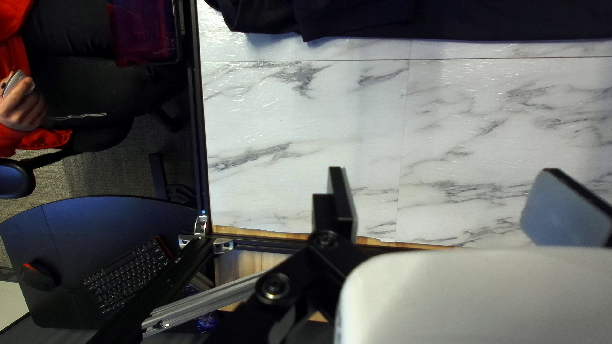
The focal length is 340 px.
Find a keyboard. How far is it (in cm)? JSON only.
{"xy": [115, 282], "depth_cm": 88.0}
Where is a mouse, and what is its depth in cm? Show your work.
Location: (37, 276)
Edges: (21, 266), (54, 287)
Size in the image = sqrt((54 - 21)**2 + (287 - 266)**2) = 39 px
Real size ~ 10.3 cm
Distance = focal length * real size / size in the image = 340 * 10.3 / 39 = 89.8 cm
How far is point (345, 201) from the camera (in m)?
0.120
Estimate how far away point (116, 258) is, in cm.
87.3
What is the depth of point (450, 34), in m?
0.440
